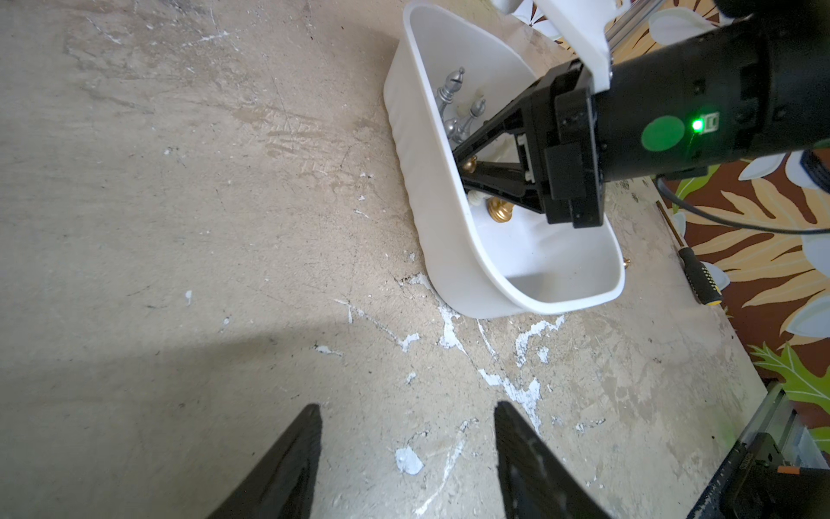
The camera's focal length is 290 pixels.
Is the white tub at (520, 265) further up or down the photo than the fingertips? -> up
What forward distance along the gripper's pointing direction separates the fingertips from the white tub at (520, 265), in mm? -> 171
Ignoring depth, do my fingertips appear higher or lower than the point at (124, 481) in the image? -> higher
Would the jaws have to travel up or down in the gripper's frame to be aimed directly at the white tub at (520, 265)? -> down
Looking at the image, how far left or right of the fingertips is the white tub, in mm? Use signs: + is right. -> 100
